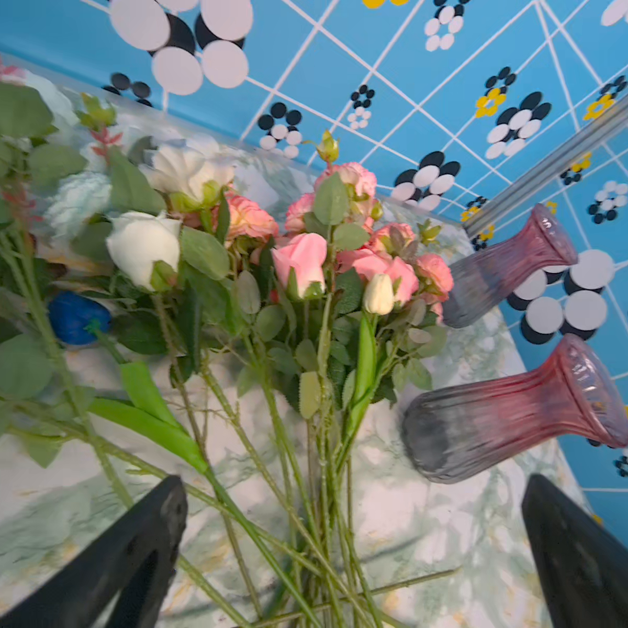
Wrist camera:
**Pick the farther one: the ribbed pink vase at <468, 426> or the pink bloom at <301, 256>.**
ribbed pink vase

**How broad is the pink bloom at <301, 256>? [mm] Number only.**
49

